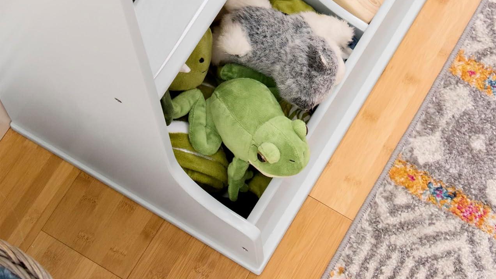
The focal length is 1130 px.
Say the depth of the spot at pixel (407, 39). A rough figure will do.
Roughly 1.6 metres.
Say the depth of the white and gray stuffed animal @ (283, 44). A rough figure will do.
Roughly 1.3 metres.
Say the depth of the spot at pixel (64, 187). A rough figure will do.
Roughly 1.5 metres.
